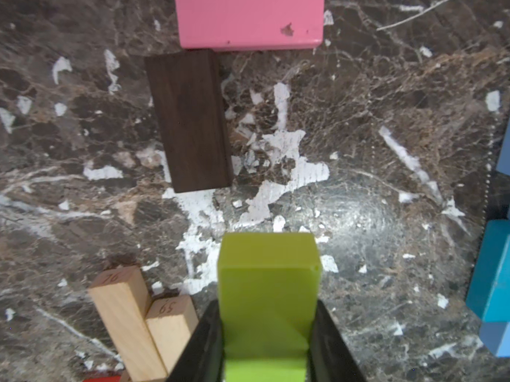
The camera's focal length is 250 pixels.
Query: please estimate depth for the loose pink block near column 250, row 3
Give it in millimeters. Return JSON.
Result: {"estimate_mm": 100}
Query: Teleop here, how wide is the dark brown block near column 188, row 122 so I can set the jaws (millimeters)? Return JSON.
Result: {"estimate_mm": 30}
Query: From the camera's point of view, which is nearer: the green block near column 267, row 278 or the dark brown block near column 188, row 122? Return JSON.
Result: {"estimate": "green block"}
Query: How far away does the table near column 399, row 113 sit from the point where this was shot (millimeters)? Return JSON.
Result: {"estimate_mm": 129}
